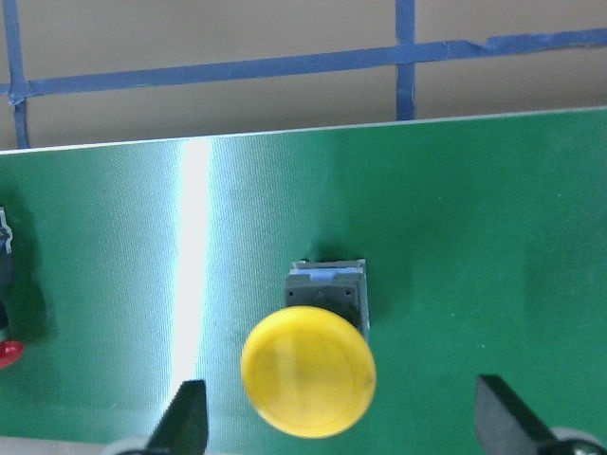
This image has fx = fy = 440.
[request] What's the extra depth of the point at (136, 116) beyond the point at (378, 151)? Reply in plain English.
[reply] Along the viewing axis, the point at (136, 116) lies beyond the point at (378, 151) by 0.089 m.
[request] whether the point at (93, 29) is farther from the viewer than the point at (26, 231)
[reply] Yep.
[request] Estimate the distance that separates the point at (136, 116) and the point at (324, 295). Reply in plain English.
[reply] The real-world distance between the point at (136, 116) and the point at (324, 295) is approximately 0.177 m.
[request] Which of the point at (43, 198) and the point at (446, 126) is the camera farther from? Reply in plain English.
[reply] Between the point at (446, 126) and the point at (43, 198), the one that lies farther from the camera is the point at (43, 198).
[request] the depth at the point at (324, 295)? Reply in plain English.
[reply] From where the picture was taken, the point at (324, 295) is about 0.168 m away.
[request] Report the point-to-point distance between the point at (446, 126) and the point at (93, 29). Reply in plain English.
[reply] The straight-line distance between the point at (446, 126) and the point at (93, 29) is 0.221 m.
